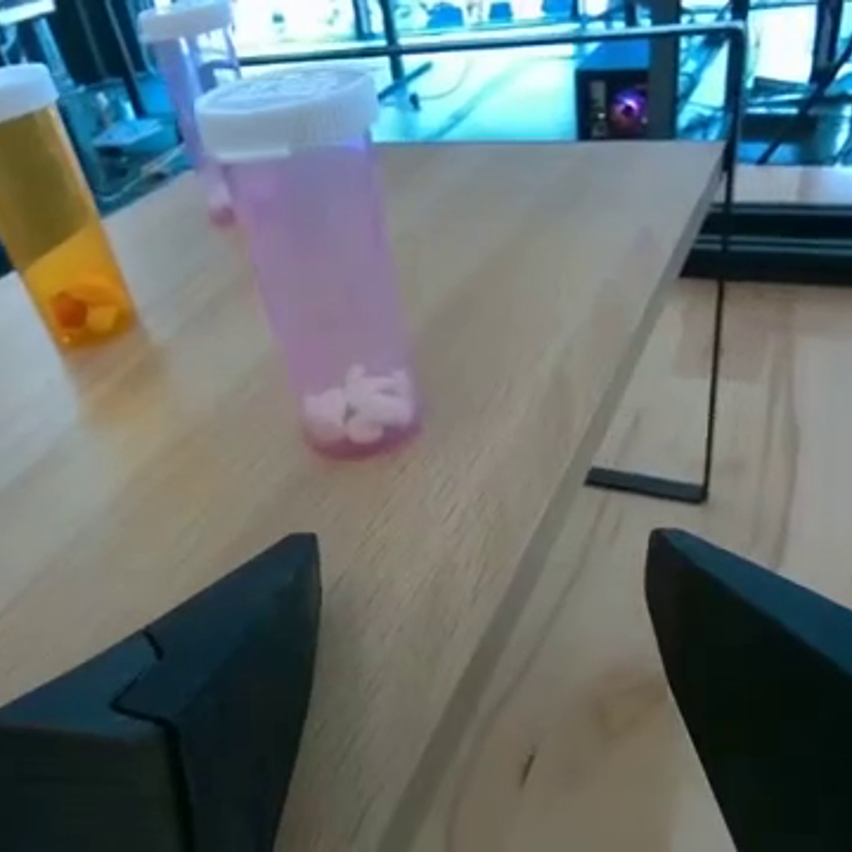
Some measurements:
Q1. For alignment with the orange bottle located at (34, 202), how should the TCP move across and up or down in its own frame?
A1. left by 9.7 cm, up by 4.6 cm

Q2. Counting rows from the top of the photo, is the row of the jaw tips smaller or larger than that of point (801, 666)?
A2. smaller

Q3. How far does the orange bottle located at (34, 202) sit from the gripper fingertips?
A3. 13.7 cm

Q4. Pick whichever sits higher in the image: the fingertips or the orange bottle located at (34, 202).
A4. the orange bottle located at (34, 202)

